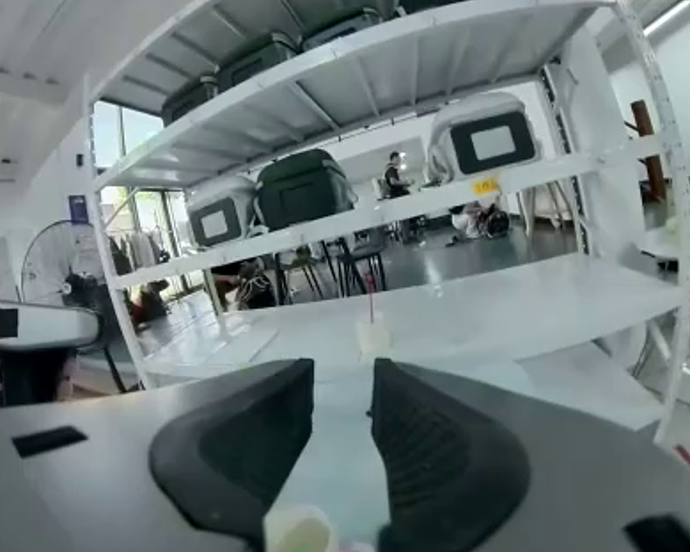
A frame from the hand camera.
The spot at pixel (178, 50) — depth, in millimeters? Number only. 748
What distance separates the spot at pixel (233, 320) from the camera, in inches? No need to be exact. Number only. 52
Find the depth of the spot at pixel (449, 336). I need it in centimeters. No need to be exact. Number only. 73
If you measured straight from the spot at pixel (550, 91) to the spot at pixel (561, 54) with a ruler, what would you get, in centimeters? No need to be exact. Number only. 18
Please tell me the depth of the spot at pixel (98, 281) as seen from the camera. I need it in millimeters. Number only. 3032
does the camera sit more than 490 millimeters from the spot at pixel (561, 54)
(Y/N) Y.
